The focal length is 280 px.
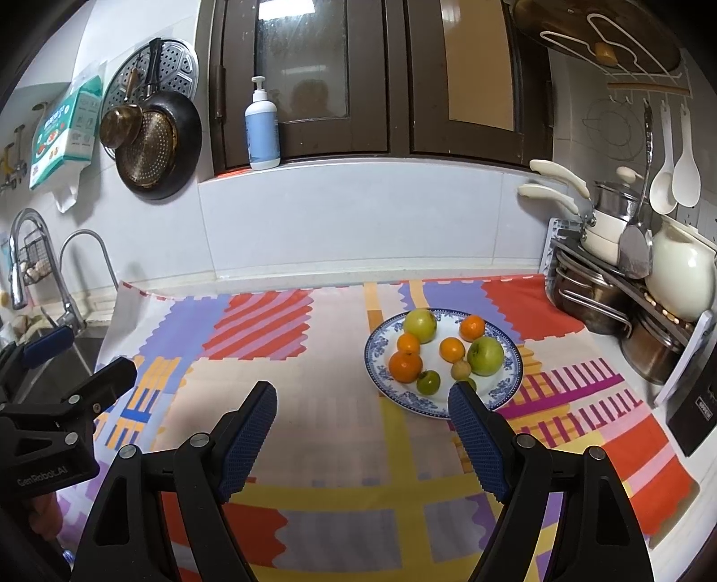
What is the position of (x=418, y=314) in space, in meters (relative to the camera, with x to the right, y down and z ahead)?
(0.078, 0.009, 0.382)

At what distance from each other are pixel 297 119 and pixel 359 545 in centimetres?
64.1

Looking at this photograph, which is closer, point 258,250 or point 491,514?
point 491,514

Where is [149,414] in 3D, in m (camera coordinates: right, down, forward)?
(-0.286, 0.143, 0.270)

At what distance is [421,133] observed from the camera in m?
0.455

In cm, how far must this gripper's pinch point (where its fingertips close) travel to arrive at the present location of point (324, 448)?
17.0

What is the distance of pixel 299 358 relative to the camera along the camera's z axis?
0.378 meters

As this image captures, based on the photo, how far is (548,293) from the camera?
1.648 ft

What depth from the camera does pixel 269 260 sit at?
1.688ft

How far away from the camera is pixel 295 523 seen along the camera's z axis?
18.3 centimetres

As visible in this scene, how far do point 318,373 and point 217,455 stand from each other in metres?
0.291

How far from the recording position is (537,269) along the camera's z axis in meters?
0.533

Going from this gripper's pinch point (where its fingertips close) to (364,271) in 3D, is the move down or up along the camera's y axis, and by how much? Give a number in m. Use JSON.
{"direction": "up", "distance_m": 0.105}

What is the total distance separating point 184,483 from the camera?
0.163 feet

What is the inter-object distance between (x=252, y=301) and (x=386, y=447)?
38.7 centimetres

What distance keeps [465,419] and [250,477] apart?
233mm

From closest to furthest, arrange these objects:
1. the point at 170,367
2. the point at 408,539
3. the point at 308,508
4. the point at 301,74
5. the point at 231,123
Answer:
the point at 408,539
the point at 308,508
the point at 170,367
the point at 301,74
the point at 231,123

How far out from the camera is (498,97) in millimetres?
413

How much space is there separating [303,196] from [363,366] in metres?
0.309

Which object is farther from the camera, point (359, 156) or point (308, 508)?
point (359, 156)

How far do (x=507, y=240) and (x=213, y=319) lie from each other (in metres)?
0.610

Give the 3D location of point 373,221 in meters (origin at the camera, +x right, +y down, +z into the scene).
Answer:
(0.020, -0.157, 0.487)

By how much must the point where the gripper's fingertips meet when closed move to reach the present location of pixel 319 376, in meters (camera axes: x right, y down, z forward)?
(-0.057, 0.052, 0.218)

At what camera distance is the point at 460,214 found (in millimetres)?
484

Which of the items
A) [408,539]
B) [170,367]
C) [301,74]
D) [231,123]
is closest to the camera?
[408,539]

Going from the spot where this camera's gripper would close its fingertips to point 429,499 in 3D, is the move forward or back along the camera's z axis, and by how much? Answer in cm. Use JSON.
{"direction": "forward", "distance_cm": 7.2}
